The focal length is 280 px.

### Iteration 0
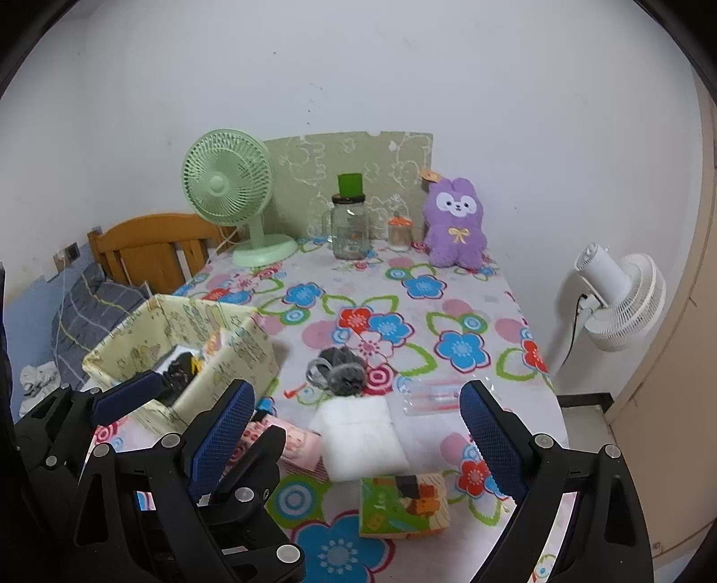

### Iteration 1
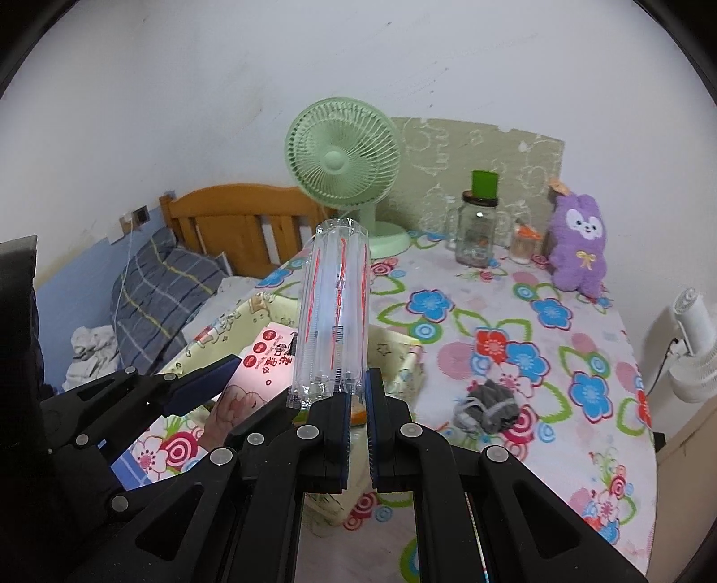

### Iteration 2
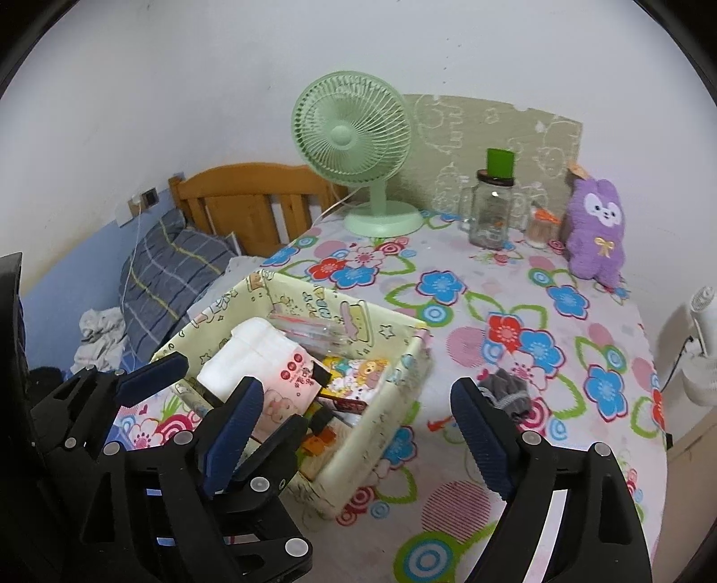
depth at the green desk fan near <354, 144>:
0.386 metres.
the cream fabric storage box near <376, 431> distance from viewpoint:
0.163 metres.
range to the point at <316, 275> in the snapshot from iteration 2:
0.453 metres.
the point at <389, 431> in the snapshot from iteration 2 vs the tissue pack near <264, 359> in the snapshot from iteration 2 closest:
The point at <389, 431> in the snapshot from iteration 2.
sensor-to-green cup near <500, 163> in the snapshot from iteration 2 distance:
0.374 metres.
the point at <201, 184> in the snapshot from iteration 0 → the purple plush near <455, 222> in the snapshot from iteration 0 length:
0.534 metres.
